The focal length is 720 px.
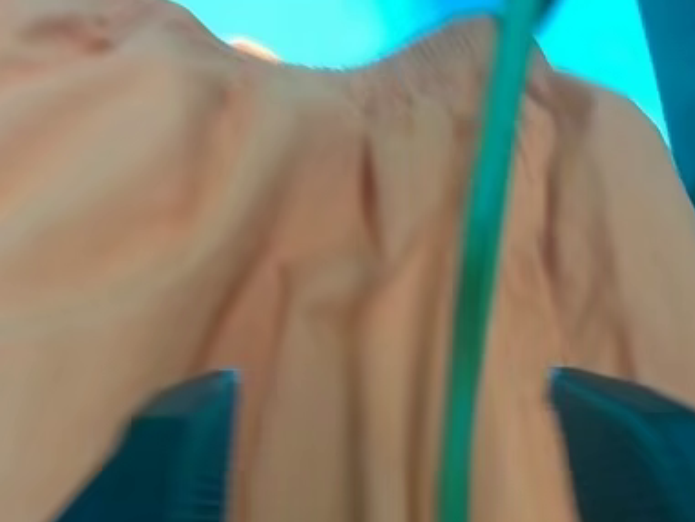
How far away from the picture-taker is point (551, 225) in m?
0.163

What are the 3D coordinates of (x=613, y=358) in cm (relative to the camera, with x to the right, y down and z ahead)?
(5.2, 1.9, 14.0)

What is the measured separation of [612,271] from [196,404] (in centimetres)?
10.0

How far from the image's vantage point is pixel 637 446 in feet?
0.245

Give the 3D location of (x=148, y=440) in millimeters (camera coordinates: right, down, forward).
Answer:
(-21, 19, 75)

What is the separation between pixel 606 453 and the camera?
82 mm

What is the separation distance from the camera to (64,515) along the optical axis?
0.066 m

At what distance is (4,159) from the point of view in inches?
6.36

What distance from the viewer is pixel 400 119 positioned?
0.186 meters

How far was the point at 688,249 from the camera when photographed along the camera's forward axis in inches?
6.19

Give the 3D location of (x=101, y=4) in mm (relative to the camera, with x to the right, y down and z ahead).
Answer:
(-67, -70, 201)

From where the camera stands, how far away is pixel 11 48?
18.4 cm

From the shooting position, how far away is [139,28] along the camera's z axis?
0.197 metres
